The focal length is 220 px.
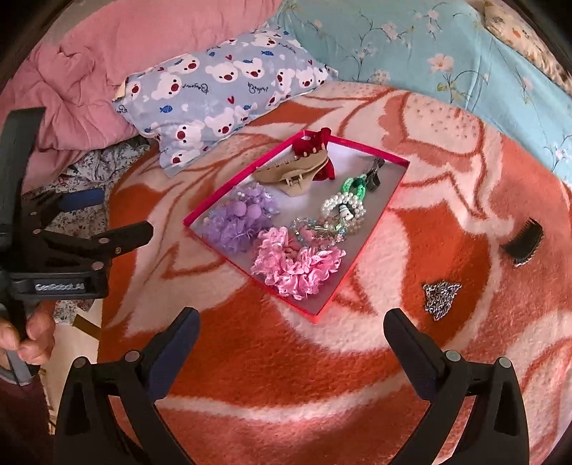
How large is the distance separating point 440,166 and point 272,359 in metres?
0.40

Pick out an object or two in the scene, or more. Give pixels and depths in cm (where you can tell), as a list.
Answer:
- pink scrunchie (299, 262): 19.5 cm
- shallow red tray (372, 228)
- black comb clip (523, 243)
- silver chain (440, 295)

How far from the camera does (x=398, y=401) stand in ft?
0.47

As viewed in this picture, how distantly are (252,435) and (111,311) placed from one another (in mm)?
267

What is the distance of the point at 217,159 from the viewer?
406 mm

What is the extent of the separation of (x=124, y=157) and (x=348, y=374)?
0.76 m

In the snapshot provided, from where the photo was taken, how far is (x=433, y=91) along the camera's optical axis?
0.35 metres

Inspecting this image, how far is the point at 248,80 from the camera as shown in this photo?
39.3 centimetres

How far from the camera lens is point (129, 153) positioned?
0.50 meters

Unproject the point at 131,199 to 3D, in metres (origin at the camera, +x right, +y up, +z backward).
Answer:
(-0.351, 0.105, -0.388)

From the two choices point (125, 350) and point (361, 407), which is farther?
point (125, 350)

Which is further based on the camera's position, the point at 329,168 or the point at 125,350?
the point at 329,168

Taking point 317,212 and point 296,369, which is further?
point 317,212

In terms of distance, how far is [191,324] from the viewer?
3.68 inches

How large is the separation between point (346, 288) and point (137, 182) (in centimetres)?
50.6

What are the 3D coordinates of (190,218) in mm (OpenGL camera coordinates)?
(-135, 38, -279)

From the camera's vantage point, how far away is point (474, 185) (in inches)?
11.12

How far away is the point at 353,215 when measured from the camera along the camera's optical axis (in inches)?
10.14
